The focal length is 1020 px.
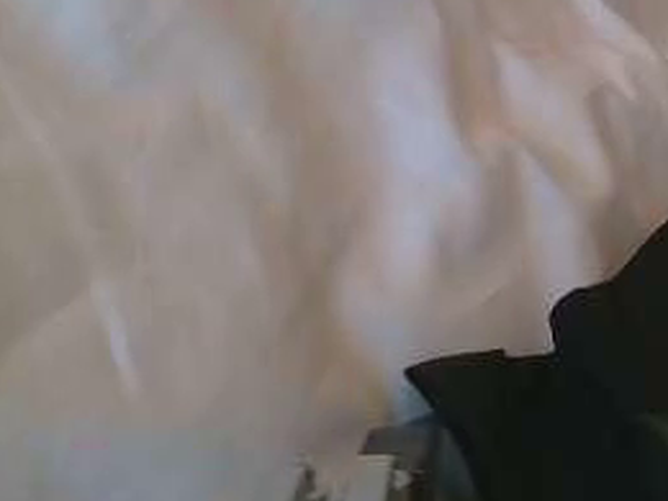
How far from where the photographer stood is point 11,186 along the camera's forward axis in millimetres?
178

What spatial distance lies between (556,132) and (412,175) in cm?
7.8

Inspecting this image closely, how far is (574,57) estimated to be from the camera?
36.2 cm

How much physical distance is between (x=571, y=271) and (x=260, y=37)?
112mm

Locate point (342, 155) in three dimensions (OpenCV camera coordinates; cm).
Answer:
(0.3, -2.3, 24.4)

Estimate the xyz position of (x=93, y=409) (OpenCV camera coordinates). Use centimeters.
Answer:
(-3.8, 2.6, 17.2)

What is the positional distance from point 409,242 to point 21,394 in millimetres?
108

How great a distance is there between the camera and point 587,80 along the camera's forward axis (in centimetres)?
35.1

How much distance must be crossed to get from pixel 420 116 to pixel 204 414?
115mm

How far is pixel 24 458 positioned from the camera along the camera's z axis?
16.1 centimetres

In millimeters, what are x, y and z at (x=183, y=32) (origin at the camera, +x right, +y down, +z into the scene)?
(-32, -47, 224)

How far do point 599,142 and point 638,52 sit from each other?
87 millimetres

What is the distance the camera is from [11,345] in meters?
0.17

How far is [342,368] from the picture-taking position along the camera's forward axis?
21.4 centimetres

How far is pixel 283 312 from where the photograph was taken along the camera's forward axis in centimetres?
20.9

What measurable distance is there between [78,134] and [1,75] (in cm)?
1.6

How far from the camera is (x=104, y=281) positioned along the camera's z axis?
0.18 metres

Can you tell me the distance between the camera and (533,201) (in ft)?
0.95
